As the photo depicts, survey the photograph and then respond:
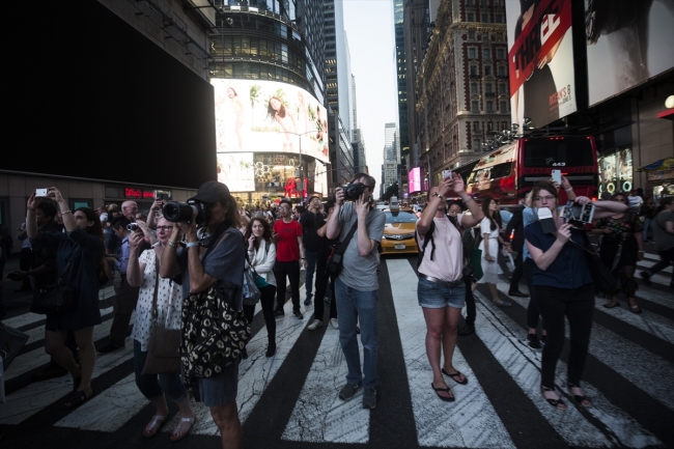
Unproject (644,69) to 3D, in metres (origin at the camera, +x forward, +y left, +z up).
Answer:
(16.06, -13.56, 6.81)

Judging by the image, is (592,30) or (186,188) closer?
(592,30)

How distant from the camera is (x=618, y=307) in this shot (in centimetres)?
580

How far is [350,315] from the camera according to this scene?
3334 millimetres

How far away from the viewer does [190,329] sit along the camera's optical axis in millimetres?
2191

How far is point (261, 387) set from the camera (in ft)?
12.0

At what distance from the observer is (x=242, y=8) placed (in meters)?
54.3

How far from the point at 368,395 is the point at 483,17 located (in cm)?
6320

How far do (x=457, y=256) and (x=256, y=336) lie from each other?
3.23 meters

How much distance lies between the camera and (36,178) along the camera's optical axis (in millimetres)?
16234

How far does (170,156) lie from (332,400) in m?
25.2

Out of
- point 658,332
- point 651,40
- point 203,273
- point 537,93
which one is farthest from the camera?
point 537,93

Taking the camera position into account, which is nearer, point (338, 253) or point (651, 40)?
point (338, 253)

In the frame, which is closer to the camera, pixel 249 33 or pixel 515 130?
pixel 515 130

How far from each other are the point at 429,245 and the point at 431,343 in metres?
0.92

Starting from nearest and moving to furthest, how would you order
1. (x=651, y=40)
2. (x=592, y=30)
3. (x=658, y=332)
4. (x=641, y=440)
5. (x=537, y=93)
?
(x=641, y=440) < (x=658, y=332) < (x=651, y=40) < (x=592, y=30) < (x=537, y=93)

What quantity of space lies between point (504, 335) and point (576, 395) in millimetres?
1663

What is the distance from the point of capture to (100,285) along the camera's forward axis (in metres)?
3.94

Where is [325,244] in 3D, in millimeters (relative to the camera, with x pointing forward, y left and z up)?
(5234, 171, -283)

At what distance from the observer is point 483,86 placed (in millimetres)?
53719

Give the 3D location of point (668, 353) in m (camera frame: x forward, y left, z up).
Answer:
(4.06, -3.69, -1.43)

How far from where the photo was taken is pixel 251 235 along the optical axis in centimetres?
491

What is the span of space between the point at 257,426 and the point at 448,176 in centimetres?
261
